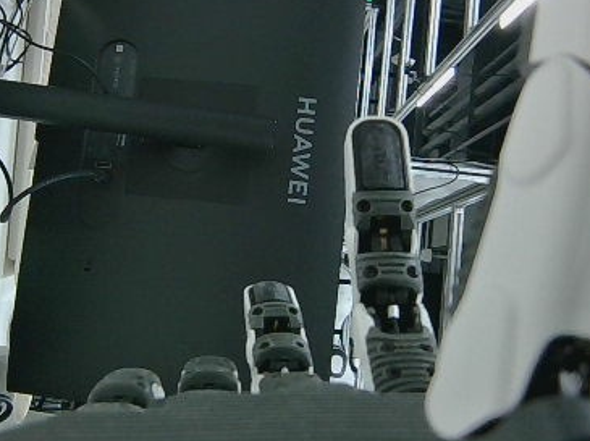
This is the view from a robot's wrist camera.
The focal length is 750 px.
Tell me the distance between the camera and the surface at (x=188, y=41). In centimeters, please.
Answer: 75.1 cm, roughly.
Tell me the distance between the camera and the surface at (x=383, y=178). In centimeters, please.
Answer: 21.8 cm, roughly.
Tell me the distance between the camera and the surface at (x=16, y=154). In centimeters, please.
Answer: 97.7 cm, roughly.
Tell me the distance between the camera and the surface at (x=167, y=126). In centimeters, please.
Answer: 66.1 cm, roughly.
Tell me the distance between the camera and the surface at (x=526, y=243). In centimeters, please.
Answer: 9.0 cm, roughly.
